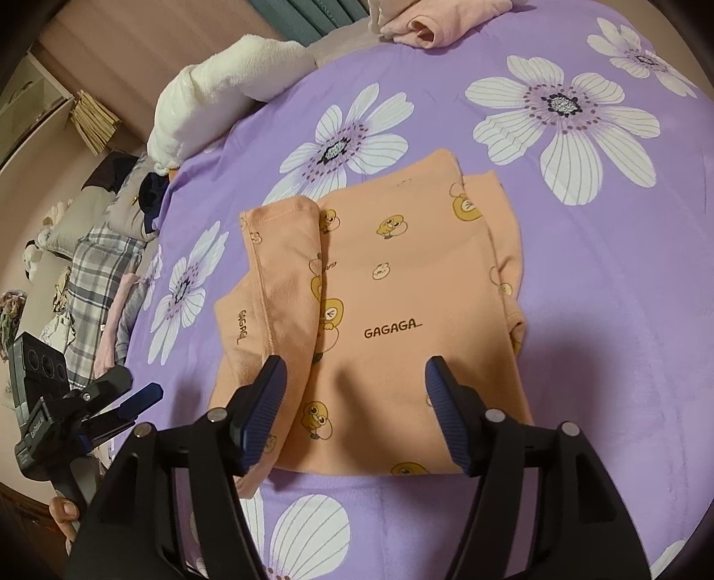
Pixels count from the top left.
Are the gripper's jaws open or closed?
Open
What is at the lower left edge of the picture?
It is a black gripper-like device, with part of a hand visible below it.
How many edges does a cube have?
Twelve
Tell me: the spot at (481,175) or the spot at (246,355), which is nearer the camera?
Of the two, the spot at (481,175) and the spot at (246,355), the one nearest the camera is the spot at (246,355).
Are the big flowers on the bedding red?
No, the big flowers on the bedding are white.
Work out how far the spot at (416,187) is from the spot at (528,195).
Measured point to point, the spot at (416,187) and the spot at (528,195) are 9.0 centimeters apart.
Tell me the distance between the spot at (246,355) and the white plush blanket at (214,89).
The distance of the spot at (246,355) from the white plush blanket at (214,89) is about 52.6 centimeters.
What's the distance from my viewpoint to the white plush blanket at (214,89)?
The white plush blanket at (214,89) lies at roughly 36.9 centimeters from the camera.
